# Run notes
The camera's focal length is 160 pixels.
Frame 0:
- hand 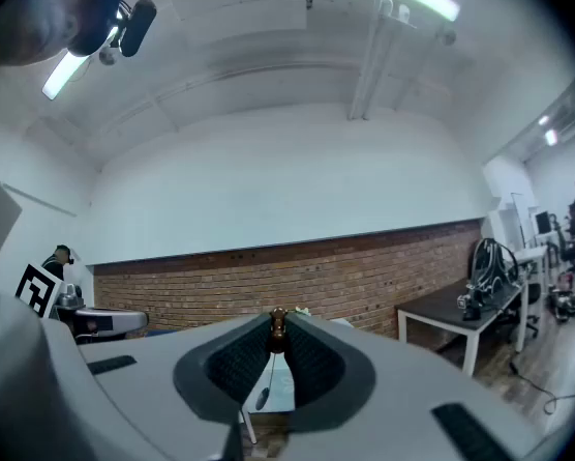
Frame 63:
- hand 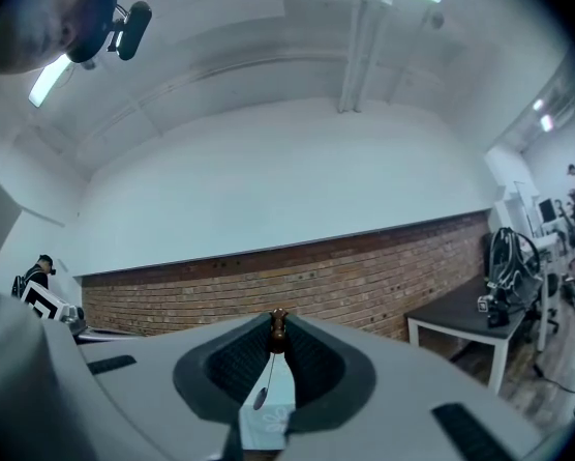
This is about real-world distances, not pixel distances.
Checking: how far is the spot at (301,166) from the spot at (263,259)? 0.78 m
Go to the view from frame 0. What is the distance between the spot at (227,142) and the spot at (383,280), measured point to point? 2.02 m
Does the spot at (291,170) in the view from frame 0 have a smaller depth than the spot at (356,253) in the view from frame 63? no
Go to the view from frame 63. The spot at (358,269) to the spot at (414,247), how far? 0.56 m
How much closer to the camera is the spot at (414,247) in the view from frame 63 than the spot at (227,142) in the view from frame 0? 0.35 m
